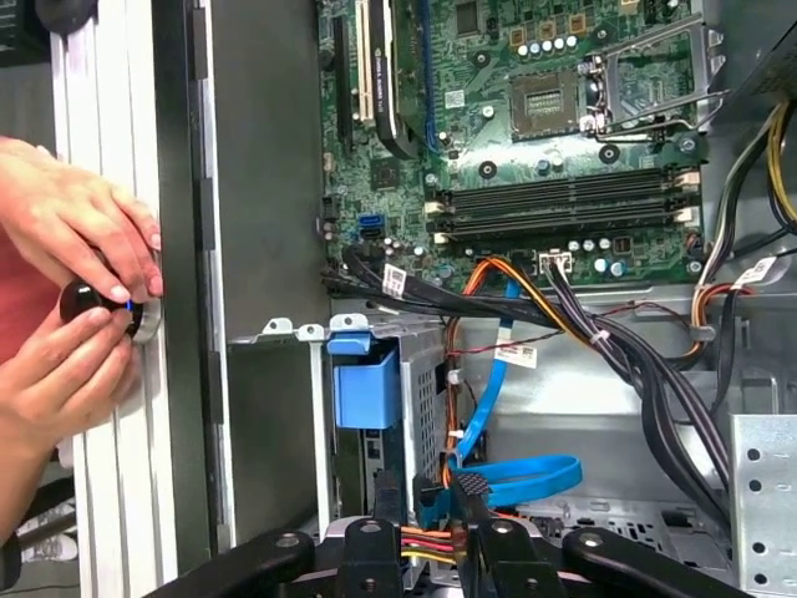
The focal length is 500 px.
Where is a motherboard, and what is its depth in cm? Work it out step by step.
Position in the image: (513, 130)
Opposite edges: (324, 145), (705, 145)
Size in the image = 705 - 324 = 381 px
Actual size: about 25.2 cm
Distance = focal length * actual size / size in the image = 500 * 25.2 / 381 = 33.1 cm
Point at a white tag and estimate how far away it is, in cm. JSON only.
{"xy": [754, 274], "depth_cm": 21.9}
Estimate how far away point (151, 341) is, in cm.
44.4
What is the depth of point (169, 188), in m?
0.217
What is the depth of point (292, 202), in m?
0.310
